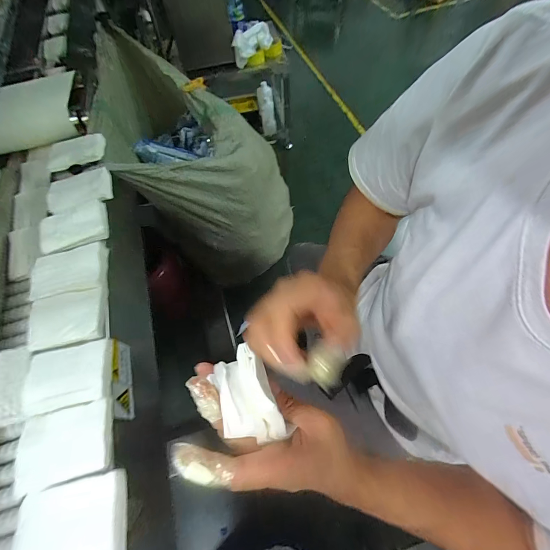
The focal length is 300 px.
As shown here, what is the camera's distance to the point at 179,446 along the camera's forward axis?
22.2 cm

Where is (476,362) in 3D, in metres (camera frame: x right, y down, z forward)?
(0.156, 0.068, 0.229)

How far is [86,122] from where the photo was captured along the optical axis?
0.62 metres

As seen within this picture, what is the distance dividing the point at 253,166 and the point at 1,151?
562 millimetres

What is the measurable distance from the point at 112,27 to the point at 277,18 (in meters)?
1.69

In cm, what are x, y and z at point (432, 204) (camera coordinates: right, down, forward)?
(14.1, -6.3, 26.6)

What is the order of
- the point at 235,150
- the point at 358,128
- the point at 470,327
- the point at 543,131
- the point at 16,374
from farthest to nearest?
the point at 358,128
the point at 235,150
the point at 16,374
the point at 470,327
the point at 543,131

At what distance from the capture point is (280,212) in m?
1.13

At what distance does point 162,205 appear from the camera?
730 millimetres

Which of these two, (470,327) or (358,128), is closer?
(470,327)

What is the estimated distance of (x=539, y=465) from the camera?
21.0cm

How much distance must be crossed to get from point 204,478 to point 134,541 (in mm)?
802

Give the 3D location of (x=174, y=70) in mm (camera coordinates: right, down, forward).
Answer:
(-309, -625, 908)

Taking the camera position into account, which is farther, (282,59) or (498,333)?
(282,59)

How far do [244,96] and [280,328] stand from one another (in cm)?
202.7

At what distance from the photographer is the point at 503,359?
0.21 m

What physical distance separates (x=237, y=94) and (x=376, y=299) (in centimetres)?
184.0

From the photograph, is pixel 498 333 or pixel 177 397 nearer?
pixel 498 333

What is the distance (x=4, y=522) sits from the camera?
0.36 m

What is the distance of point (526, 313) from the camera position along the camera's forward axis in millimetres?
186

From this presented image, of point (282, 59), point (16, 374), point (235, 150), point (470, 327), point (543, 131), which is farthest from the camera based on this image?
point (282, 59)

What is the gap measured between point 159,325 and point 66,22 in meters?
1.10

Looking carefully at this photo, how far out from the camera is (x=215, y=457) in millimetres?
227
